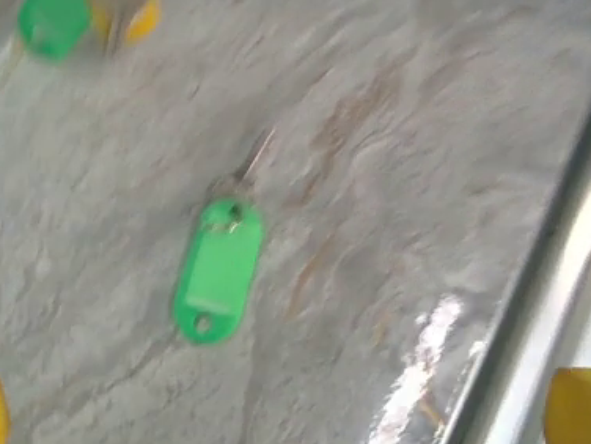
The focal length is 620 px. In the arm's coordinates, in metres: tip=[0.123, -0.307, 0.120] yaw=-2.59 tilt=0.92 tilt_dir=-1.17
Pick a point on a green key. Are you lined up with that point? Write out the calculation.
Green key: pixel (55, 14)
Spot straight below the gripper: (203, 441)
Offset right in the image ~ -0.062 m
Offset up in the image ~ 0.139 m
Image right, in the arm's axes = (cos(yaw), sin(yaw)) = (cos(-2.59), sin(-2.59)) = (-0.852, -0.524)
Image up, in the arm's axes = (-sin(yaw), cos(yaw)) = (0.524, -0.852)
Move = offset right * image right + offset up * image up = -0.062 * (-0.852, -0.524) + 0.139 * (0.524, -0.852) = (0.126, -0.086) m
Goal = tip + move = (0.123, -0.307) + (0.126, -0.086) = (0.249, -0.393) m
Length of the move = sqrt(0.126**2 + (-0.086)**2) = 0.153 m
Lined up (within 0.02 m)? 0.153 >= 0.02, so no
